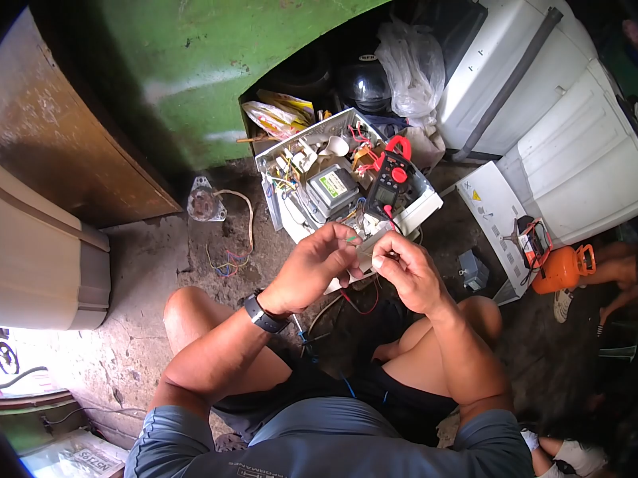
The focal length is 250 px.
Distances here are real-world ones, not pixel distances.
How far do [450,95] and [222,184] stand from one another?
88.9 centimetres

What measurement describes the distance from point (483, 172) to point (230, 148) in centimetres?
88.0

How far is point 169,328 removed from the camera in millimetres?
368

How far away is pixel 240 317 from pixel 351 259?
0.539 ft

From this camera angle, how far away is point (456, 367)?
0.301 metres

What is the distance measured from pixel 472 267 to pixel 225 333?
880 mm

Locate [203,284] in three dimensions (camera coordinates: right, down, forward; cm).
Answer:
(-41.1, 16.1, 79.5)

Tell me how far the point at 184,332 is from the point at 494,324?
21.73 inches

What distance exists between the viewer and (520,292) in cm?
61.1

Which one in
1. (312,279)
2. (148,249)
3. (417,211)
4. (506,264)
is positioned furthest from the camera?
(148,249)

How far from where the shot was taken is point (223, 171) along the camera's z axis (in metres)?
0.851

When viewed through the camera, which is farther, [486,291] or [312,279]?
[486,291]

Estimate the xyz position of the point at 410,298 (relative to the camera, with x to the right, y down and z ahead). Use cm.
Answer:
(11.3, 7.4, 28.2)

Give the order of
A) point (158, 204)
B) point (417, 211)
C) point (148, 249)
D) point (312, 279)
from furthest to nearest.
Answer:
point (148, 249), point (158, 204), point (417, 211), point (312, 279)

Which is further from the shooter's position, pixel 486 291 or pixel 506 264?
pixel 486 291

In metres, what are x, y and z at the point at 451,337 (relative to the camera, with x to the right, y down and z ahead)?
(0.189, 0.144, 0.296)

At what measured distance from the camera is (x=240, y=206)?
0.882 meters

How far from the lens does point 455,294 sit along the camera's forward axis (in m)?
0.862

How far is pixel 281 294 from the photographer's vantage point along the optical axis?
0.958ft

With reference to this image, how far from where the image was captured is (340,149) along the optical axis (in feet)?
1.625

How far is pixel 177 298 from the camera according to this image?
37.5cm

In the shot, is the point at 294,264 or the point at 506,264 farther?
the point at 506,264

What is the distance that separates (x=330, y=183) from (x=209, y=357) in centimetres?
34.5
